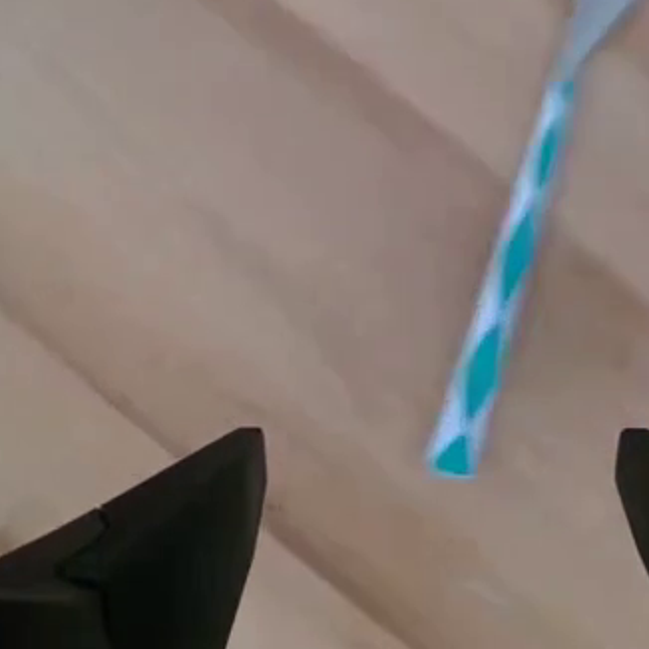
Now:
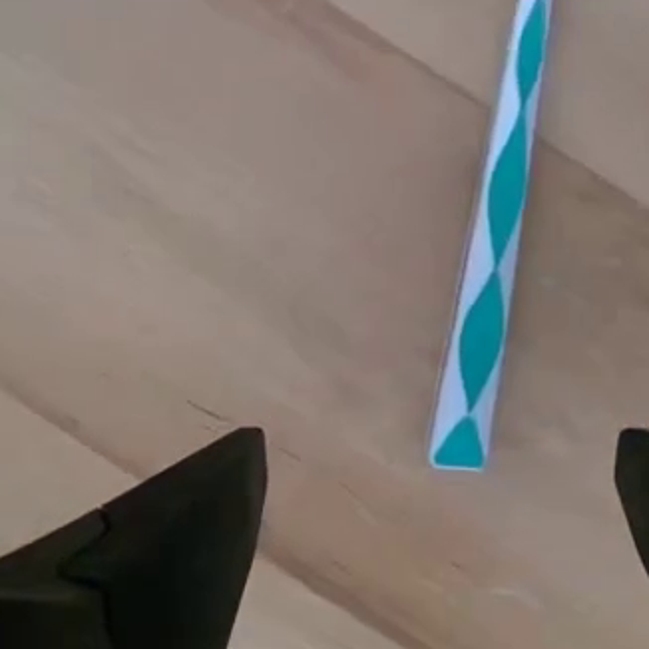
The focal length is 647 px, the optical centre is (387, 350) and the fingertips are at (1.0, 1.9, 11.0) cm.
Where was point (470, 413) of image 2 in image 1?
[466, 429]
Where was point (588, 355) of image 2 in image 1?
[563, 394]
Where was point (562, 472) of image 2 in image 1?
[534, 485]
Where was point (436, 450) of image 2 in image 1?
[435, 459]
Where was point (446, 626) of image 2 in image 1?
[430, 618]
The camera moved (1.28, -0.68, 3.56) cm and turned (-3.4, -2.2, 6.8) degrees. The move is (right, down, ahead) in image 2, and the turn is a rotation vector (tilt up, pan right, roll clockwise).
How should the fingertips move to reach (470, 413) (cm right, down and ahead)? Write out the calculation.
Match in image 1: (466, 429)
Lens distortion: small
Without the rotation = (466, 429) rotated by (3.4, 2.2, -6.8) degrees = (497, 379)
Parallax in y = 379 - 413 = -34 px
Pixels from centre = 379 - 350 = 29 px
Depth = (focal length · move down - pixels from centre · move ahead) / parallax = (647 · (-0.68) - 29 · 3.56) / (-34) = (-439.96 - 103.24) / (-34) = -543.2 / (-34) = 16.0 cm
Right of the camera = (x - centre x) · depth / focal length = (470 - 387) · 16.0 / 647 = 2.1 cm
Down from the camera = (y - centre y) · depth / focal length = (413 - 350) · 16.0 / 647 = 1.6 cm
Offset = (right, down, depth) - fingertips = (2.1, 1.6, 16.0) - (1.0, 1.9, 11.0) = (1.1, -0.3, 5.0) cm
If I closed now, would that point be between the fingertips? no
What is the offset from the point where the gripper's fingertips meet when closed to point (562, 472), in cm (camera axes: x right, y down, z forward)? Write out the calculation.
Match in image 1: (534, 485)
Lens distortion: small
Without the rotation = (534, 485) rotated by (3.4, 2.2, -6.8) degrees = (571, 427)
Parallax in y = 427 - 472 = -45 px
Pixels from centre = 427 - 350 = 77 px
Depth = (focal length · move down - pixels from centre · move ahead) / parallax = (647 · (-0.68) - 77 · 3.56) / (-45) = (-439.96 - 274.12) / (-45) = -714.08 / (-45) = 15.9 cm
Right of the camera = (x - centre x) · depth / focal length = (562 - 387) · 15.9 / 647 = 4.3 cm
Down from the camera = (y - centre y) · depth / focal length = (472 - 350) · 15.9 / 647 = 3.0 cm
Offset = (right, down, depth) - fingertips = (4.3, 3.0, 15.9) - (1.0, 1.9, 11.0) = (3.3, 1.1, 4.9) cm
If I closed now, would that point be between the fingertips? no
